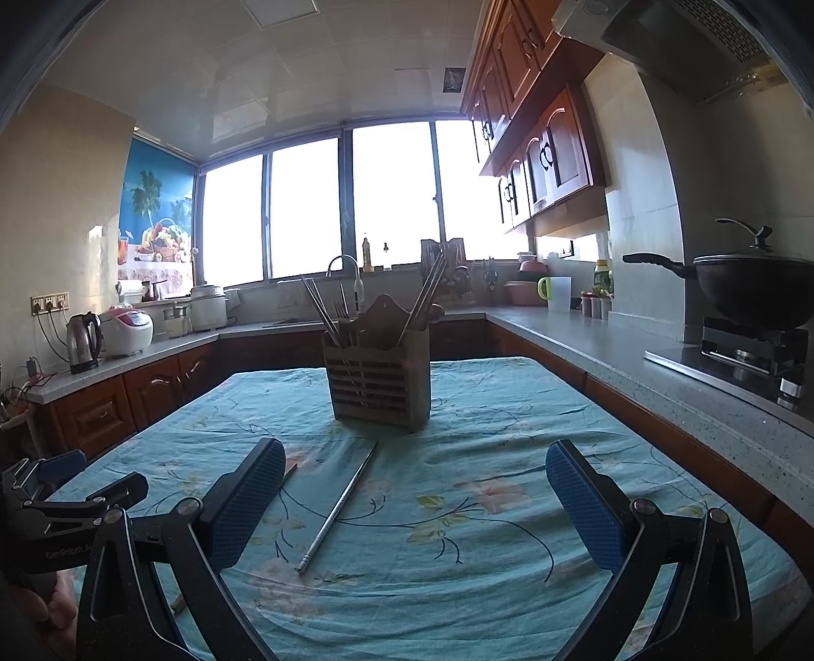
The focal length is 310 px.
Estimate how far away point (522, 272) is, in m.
1.773
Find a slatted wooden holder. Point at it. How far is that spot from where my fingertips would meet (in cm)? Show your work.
Where the fingertips would meet: at (415, 435), depth ~ 12.9 cm
Slatted wooden holder: at (374, 384), depth ~ 43.4 cm
Forward = object depth - fingertip depth = 43.4 - 12.9 = 30.5 cm
Right of the fingertips ~ -5.5 cm
Down from the fingertips ~ 1.3 cm
Distance = sqrt(forward**2 + right**2 + down**2) = sqrt(30.5**2 + (-5.5)**2 + 1.3**2) = 31.0 cm
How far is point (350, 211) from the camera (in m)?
2.074
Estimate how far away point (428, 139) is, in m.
1.977
